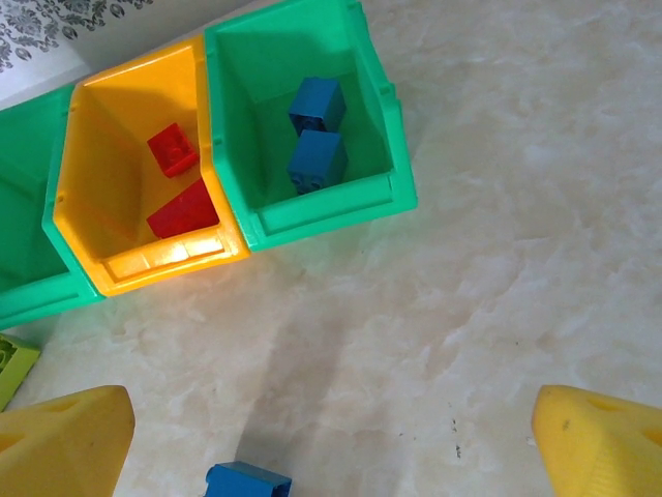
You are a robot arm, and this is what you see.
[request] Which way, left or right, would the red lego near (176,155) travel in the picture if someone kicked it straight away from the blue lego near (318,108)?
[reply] left
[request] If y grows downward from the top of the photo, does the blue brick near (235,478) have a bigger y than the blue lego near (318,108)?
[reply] yes
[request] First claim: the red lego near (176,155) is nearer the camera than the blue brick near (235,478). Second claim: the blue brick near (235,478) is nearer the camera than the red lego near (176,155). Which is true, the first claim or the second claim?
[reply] the second claim
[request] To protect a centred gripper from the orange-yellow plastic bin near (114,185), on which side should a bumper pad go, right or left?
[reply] left
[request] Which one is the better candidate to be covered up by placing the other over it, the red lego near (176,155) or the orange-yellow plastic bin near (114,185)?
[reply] the red lego
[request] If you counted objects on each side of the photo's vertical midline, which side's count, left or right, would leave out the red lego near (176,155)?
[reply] right
